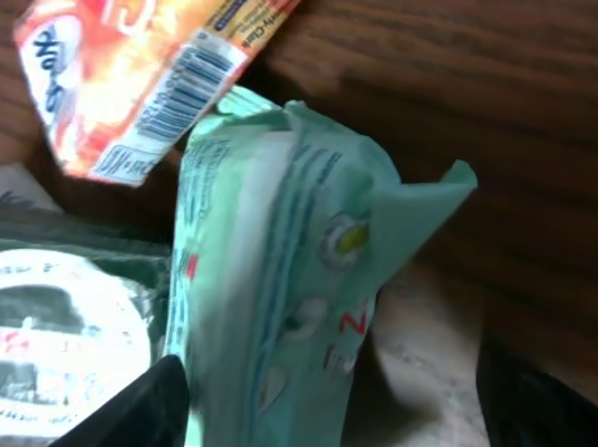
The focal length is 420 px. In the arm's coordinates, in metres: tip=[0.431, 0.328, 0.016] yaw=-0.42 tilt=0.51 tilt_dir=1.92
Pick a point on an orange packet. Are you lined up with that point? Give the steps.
Orange packet: at (132, 62)
Where the gripper would land: (319, 385)
Offset right in the image ≈ -0.037 m
Offset up in the image ≈ 0.071 m
Image right, in the arm's axes = (cos(yaw), sin(yaw)) = (cos(-0.42), sin(-0.42)) = (0.913, -0.408)
Image up, in the arm's axes = (-sin(yaw), cos(yaw)) = (0.408, 0.913)
Move = offset right × image right + offset up × image up = -0.037 × (0.913, -0.408) + 0.071 × (0.408, 0.913) = (-0.005, 0.080) m
Goal = tip + move = (0.431, 0.328) + (-0.005, 0.080) = (0.426, 0.408) m
Length of the move = √((-0.005)² + 0.080²) = 0.080 m
Lined up (within 0.02 m)? 0.080 ≥ 0.02, so no
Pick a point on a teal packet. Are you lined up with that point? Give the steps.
Teal packet: at (302, 226)
Where the gripper would land: (319, 385)
Offset right in the image ≈ 0.002 m
Offset up in the image ≈ 0.037 m
Image right, in the arm's axes = (cos(yaw), sin(yaw)) = (cos(-0.42), sin(-0.42)) = (0.913, -0.408)
Image up, in the arm's axes = (-sin(yaw), cos(yaw)) = (0.408, 0.913)
Move = offset right × image right + offset up × image up = 0.002 × (0.913, -0.408) + 0.037 × (0.408, 0.913) = (0.017, 0.033) m
Goal = tip + move = (0.431, 0.328) + (0.017, 0.033) = (0.448, 0.361) m
Length of the move = √(0.017² + 0.033²) = 0.037 m
Lined up (within 0.02 m)? 0.037 ≥ 0.02, so no
